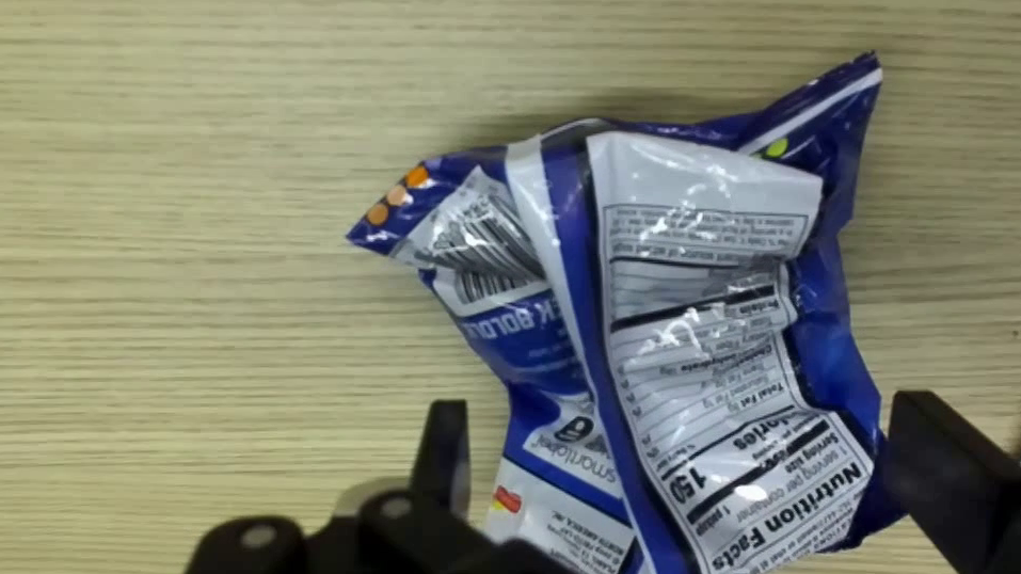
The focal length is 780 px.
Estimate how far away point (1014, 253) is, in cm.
21.4
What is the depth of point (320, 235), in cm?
22.7
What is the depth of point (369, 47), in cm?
20.6
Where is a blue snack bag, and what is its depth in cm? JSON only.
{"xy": [683, 218], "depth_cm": 17.0}
